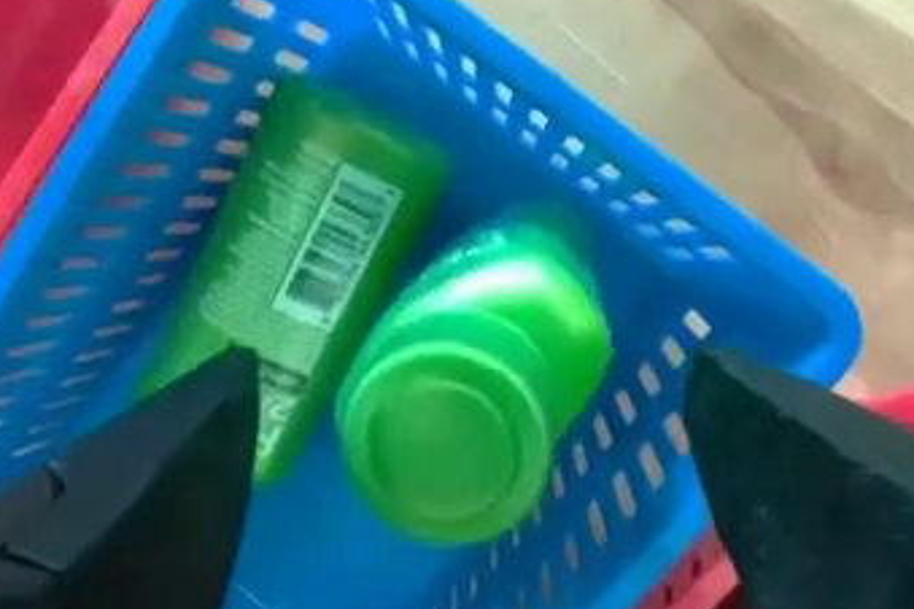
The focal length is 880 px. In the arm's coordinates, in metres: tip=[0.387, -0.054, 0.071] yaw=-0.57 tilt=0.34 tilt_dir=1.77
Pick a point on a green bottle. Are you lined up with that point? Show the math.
Green bottle: at (481, 362)
Going straight down, the gripper lands at: (495, 397)
Offset right in the image ≈ -0.001 m
Offset up in the image ≈ 0.005 m
Image right, in the arm's axes = (cos(yaw), sin(yaw)) = (cos(-0.57), sin(-0.57)) = (0.842, -0.540)
Image up, in the arm's axes = (-sin(yaw), cos(yaw)) = (0.540, 0.842)
Move = offset right × image right + offset up × image up = -0.001 × (0.842, -0.540) + 0.005 × (0.540, 0.842) = (0.002, 0.005) m
New position = tip + move = (0.387, -0.054) + (0.002, 0.005) = (0.389, -0.049) m
Distance to move = √(0.002² + 0.005²) = 0.005 m
Lined up (within 0.02 m)? 0.005 < 0.02, so yes
